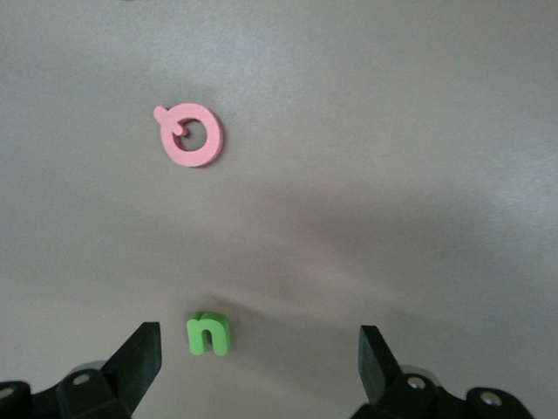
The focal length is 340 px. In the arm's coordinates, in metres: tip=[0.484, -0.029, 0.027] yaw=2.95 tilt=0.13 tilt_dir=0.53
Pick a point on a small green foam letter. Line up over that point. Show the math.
Small green foam letter: pixel (207, 327)
Spot straight below the gripper: (270, 307)
Offset right in the picture ~ -0.036 m
Offset up in the picture ~ -0.010 m
Picture right, in the arm's axes = (cos(yaw), sin(yaw)) = (cos(2.95), sin(2.95)) = (-0.982, 0.190)
Picture up, in the arm's axes = (-sin(yaw), cos(yaw)) = (-0.190, -0.982)
Move = offset right * picture right + offset up * picture up = -0.036 * (-0.982, 0.190) + (-0.010) * (-0.190, -0.982) = (0.037, 0.003) m
Goal = tip + move = (0.484, -0.029) + (0.037, 0.003) = (0.521, -0.026) m
Distance to move = sqrt(0.037**2 + 0.003**2) = 0.037 m
Lined up before moving (within 0.02 m)? 0.037 >= 0.02, so no
